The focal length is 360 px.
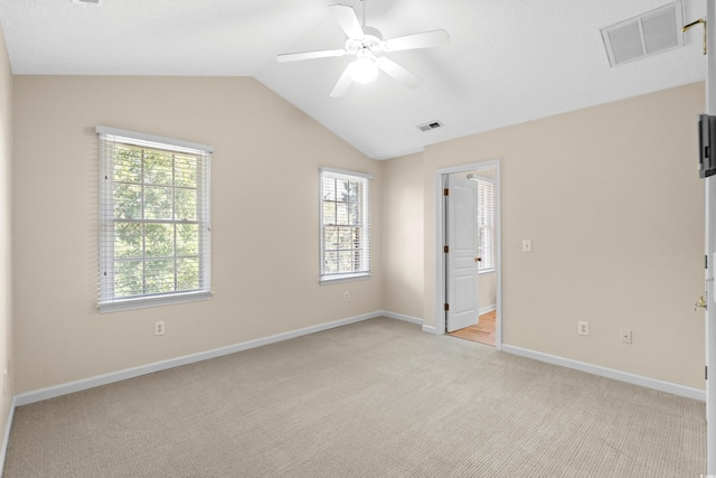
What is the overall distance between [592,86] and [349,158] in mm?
2896

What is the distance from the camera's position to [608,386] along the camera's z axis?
2938 millimetres

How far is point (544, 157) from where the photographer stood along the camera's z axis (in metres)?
3.50

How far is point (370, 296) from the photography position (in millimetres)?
5301

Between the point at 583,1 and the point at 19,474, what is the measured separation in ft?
14.0

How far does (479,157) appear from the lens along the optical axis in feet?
13.1

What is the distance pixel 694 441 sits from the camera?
2.15 meters

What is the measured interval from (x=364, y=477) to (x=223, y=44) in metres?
3.24

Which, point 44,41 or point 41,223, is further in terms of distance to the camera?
point 41,223

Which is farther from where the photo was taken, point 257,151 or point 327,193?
point 327,193

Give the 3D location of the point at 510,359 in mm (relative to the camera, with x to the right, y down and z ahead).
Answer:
(1519, 1202, 3572)

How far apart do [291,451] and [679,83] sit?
3807 millimetres

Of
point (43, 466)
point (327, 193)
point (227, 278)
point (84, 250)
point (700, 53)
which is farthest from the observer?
point (327, 193)

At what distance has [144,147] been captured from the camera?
3.23m

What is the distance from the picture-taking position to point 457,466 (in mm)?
1950

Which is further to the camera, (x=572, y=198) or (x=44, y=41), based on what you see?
(x=572, y=198)

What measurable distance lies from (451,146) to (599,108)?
4.94 ft

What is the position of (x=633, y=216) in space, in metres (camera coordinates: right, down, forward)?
(2.30, -0.19, 2.99)

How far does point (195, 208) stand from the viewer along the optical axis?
356cm

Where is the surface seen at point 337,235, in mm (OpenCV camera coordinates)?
(-284, -46, 4922)

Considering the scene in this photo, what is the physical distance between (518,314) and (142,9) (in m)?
3.99

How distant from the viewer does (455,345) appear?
404 cm

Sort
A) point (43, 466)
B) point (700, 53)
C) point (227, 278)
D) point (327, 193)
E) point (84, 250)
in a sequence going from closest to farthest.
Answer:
point (43, 466)
point (700, 53)
point (84, 250)
point (227, 278)
point (327, 193)
